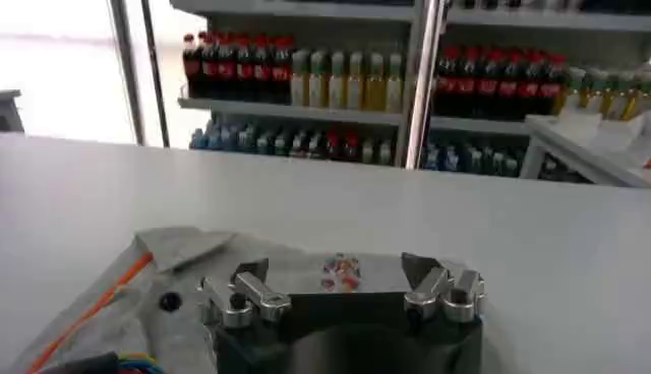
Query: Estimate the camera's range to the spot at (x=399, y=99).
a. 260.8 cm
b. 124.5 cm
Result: b.
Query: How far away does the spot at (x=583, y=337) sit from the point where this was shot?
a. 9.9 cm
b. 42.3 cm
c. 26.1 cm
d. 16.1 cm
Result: c.
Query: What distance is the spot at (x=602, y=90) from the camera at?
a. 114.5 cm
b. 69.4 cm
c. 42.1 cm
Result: a.
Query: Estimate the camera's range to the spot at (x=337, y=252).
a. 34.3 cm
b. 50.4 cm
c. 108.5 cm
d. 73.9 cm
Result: a.
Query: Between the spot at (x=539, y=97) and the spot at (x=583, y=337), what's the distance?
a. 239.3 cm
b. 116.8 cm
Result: b.
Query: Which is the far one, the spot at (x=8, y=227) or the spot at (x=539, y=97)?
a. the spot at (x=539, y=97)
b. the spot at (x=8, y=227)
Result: a.
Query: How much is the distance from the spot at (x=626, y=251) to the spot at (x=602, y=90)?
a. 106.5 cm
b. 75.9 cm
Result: a.
